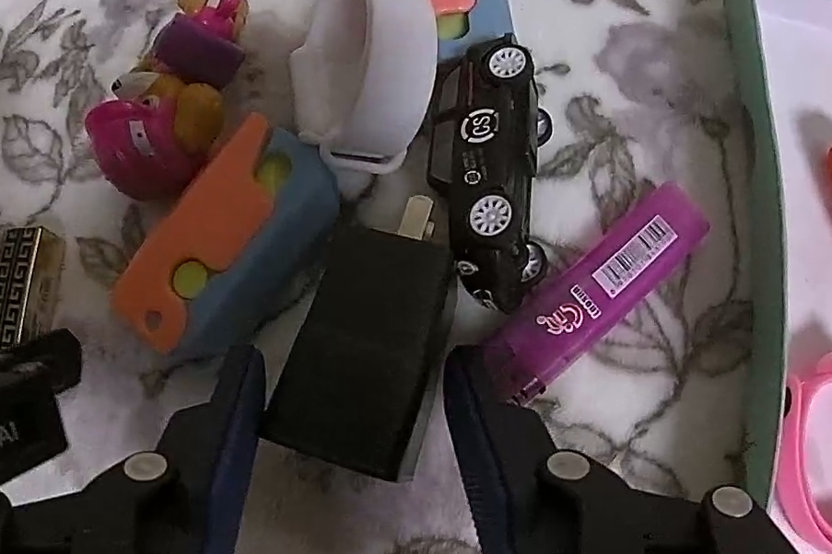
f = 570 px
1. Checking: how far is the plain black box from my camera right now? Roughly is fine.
The depth is 11 centimeters.
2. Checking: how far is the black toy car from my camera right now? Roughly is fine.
The depth is 13 centimeters.
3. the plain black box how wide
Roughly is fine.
It measures about 3 centimeters.
